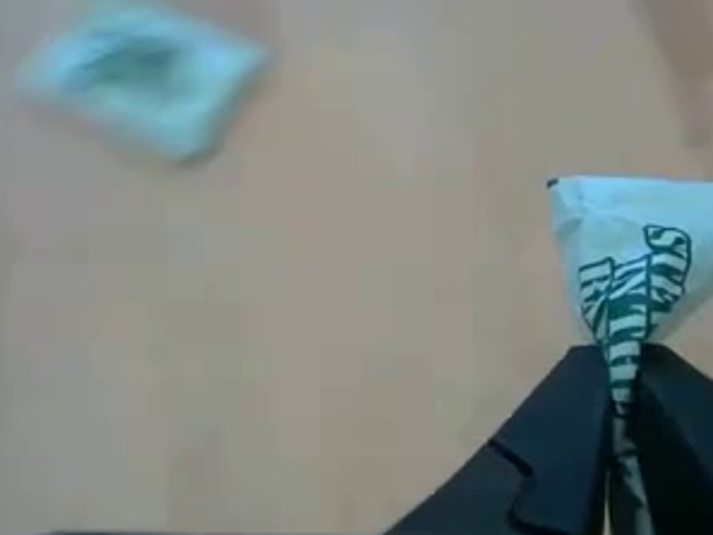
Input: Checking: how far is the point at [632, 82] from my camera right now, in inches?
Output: The camera is separated from the point at [632, 82] by 7.1 in.
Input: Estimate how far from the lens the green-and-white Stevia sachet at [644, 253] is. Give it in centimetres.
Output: The distance between the lens and the green-and-white Stevia sachet at [644, 253] is 10.2 cm.
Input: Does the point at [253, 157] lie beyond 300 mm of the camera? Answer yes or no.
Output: no
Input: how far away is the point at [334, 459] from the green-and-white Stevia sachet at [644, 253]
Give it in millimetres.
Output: As the crow flies, the green-and-white Stevia sachet at [644, 253] to the point at [334, 459] is 98 mm.
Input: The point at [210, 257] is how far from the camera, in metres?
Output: The point at [210, 257] lies at roughly 0.202 m from the camera.
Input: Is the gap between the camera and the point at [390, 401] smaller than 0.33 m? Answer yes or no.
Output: yes
